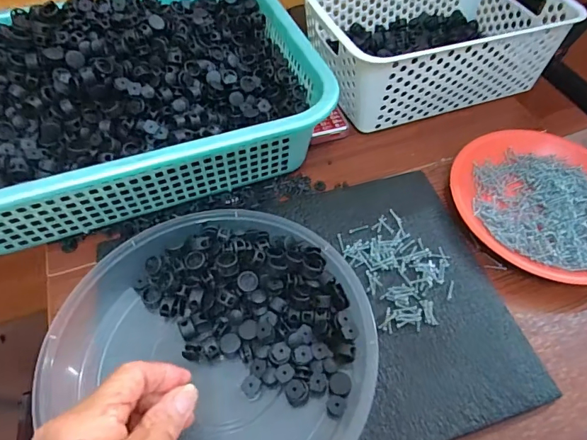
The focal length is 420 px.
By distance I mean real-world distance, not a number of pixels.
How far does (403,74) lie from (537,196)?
19.4cm

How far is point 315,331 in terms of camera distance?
34.3cm

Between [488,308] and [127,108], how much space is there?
1.268 feet

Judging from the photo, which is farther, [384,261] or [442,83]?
[442,83]

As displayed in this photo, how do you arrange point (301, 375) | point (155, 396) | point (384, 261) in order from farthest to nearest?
point (384, 261), point (301, 375), point (155, 396)

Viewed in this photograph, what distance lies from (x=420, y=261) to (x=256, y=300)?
15.7cm

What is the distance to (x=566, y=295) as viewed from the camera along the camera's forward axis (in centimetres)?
38.1

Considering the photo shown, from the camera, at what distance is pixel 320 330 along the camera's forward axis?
343 mm

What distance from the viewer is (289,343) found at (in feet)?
1.106

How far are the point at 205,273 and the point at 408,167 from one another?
0.261 metres

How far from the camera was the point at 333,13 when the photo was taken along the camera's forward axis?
56.5 cm

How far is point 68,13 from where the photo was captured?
1.457ft

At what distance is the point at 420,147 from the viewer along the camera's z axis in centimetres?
50.3

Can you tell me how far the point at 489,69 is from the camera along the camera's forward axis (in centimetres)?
47.7

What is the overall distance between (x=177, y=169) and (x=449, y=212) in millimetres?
272

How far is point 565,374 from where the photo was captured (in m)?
0.347

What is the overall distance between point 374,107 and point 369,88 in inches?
1.05

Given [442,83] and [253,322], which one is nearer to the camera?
[253,322]

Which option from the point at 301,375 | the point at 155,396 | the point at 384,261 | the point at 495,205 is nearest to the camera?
the point at 155,396

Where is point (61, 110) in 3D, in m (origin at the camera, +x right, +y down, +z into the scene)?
(-0.224, -0.107, 0.427)

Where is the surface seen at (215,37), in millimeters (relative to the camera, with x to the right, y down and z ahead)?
(-91, -215, 502)

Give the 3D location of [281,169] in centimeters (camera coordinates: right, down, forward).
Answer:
(-1.2, -5.3, 44.6)
